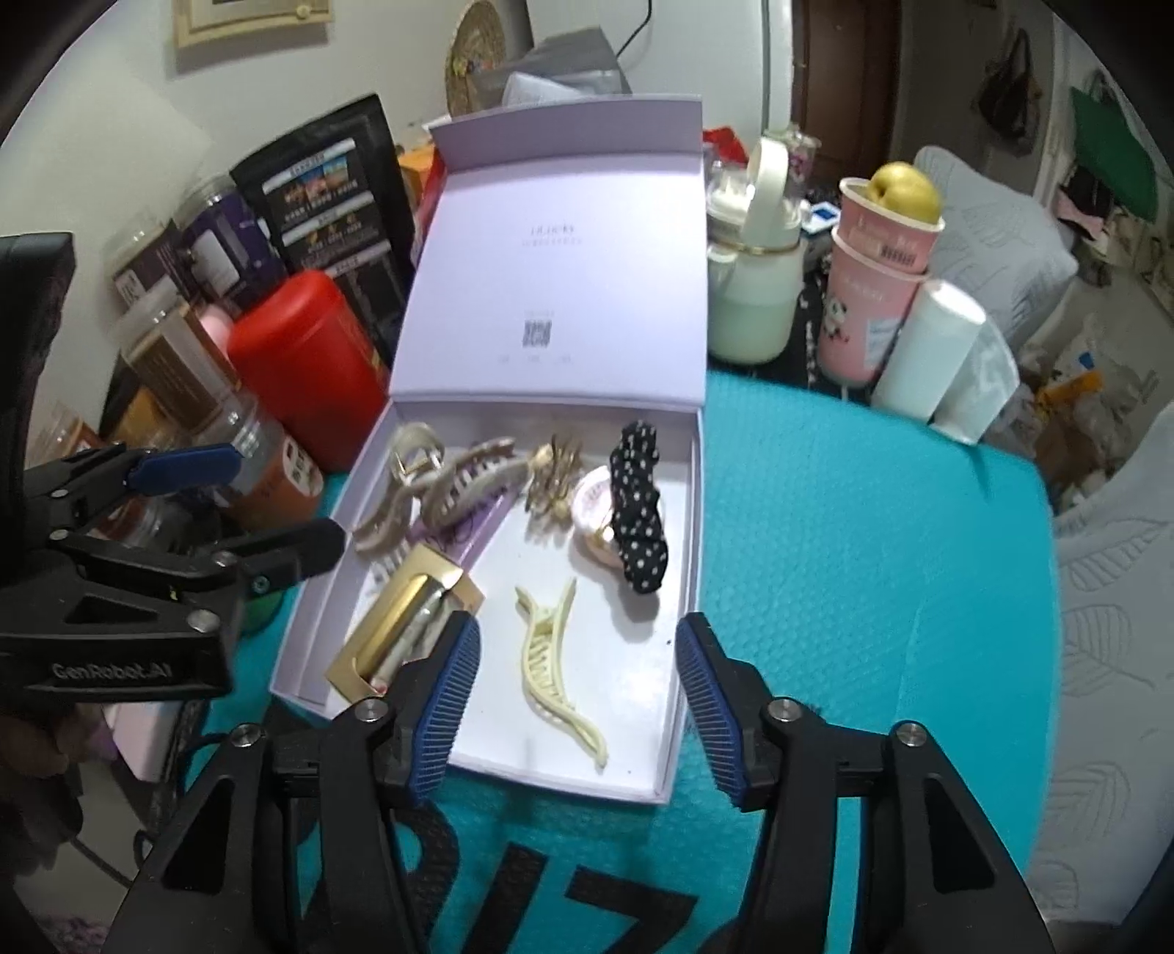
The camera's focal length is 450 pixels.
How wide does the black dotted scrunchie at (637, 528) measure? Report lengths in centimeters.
Best guess: 2.4 centimeters.
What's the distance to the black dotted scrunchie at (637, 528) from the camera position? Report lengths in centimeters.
It's about 23.3 centimeters away.
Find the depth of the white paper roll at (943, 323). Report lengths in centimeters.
23.0 centimeters from the camera.
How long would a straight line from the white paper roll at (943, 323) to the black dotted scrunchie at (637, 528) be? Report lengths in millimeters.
My estimate is 276 millimeters.
